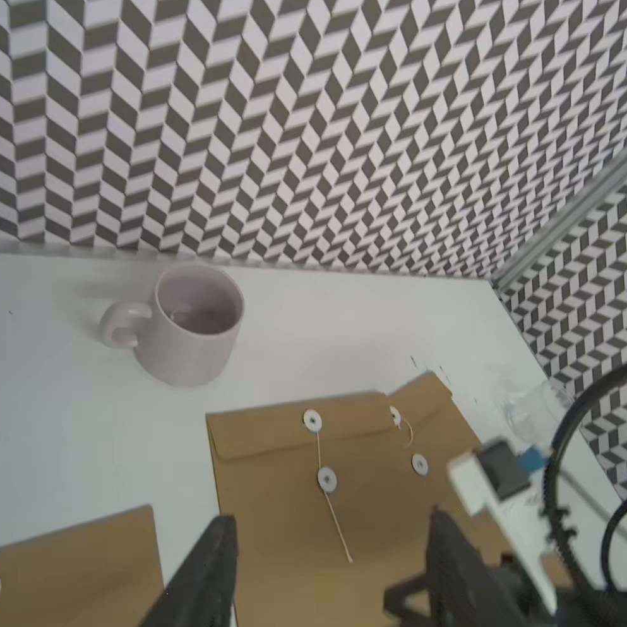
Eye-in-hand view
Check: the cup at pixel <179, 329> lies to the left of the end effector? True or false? true
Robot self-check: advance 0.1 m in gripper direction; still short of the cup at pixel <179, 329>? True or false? true
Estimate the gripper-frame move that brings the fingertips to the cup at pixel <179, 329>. 0.125 m to the left, 0.131 m down, 0.279 m forward
